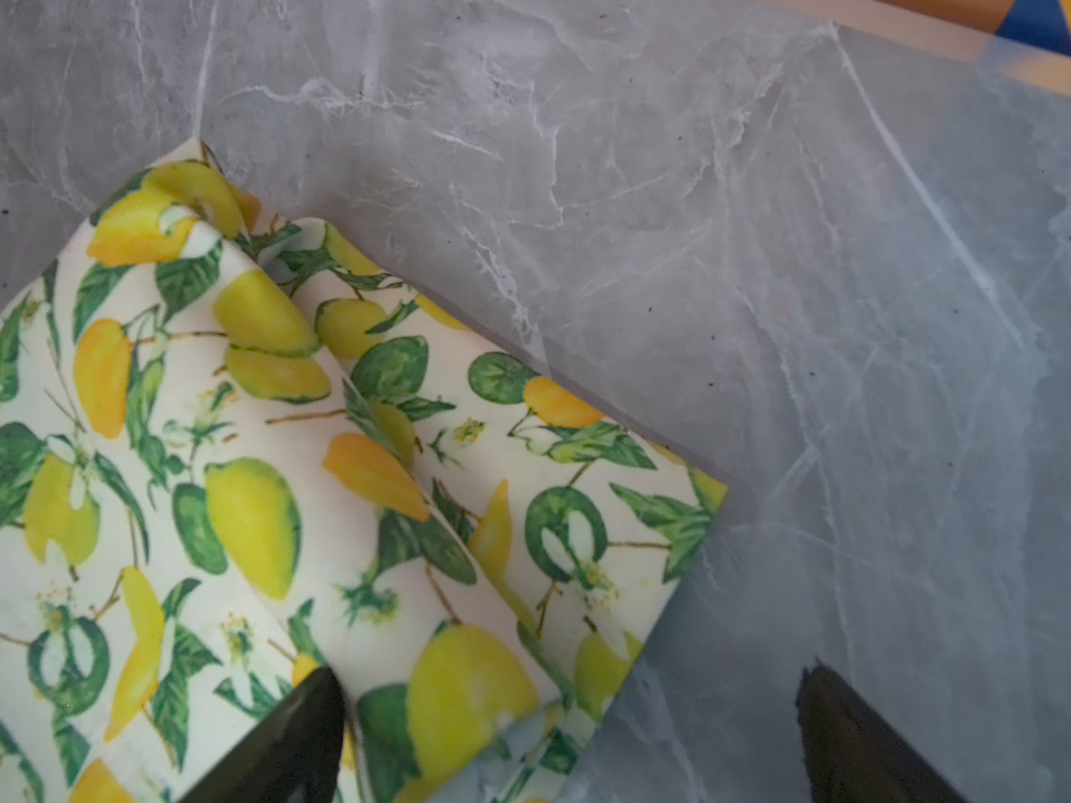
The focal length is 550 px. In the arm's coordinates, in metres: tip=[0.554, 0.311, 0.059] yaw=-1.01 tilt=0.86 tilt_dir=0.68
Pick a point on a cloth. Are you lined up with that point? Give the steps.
Cloth: pixel (225, 476)
Spot straight below the gripper: (586, 687)
Error right in the picture: about -0.064 m
Error up in the picture: about 0.035 m
Picture right, in the arm's axes = (cos(yaw), sin(yaw)) = (cos(-1.01), sin(-1.01)) = (0.532, -0.847)
Picture up, in the arm's axes = (-sin(yaw), cos(yaw)) = (0.847, 0.532)
Move = error right * picture right + error up * picture up = -0.064 * (0.532, -0.847) + 0.035 * (0.847, 0.532) = (-0.004, 0.073) m
Target = tip + move = (0.554, 0.311) + (-0.004, 0.073) = (0.550, 0.384) m
Distance to move = sqrt((-0.004)^2 + 0.073^2) = 0.073 m
Lined up (within 0.02 m)? 0.073 >= 0.02, so no
